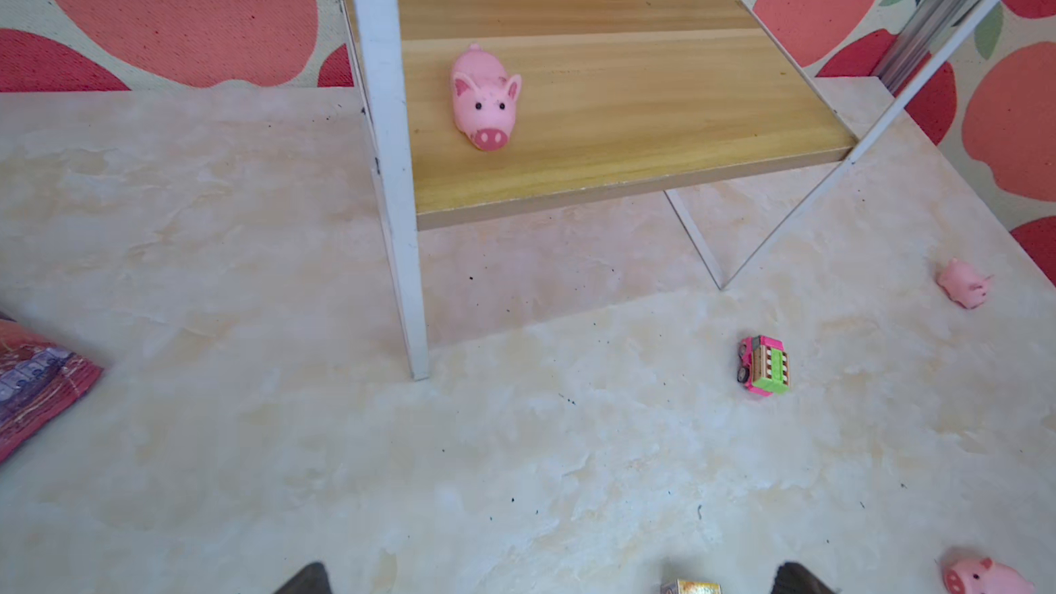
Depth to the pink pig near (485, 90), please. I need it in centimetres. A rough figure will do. 21 cm
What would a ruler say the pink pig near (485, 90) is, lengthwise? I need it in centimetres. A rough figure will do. 4 cm
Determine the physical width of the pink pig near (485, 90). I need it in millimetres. 30 mm
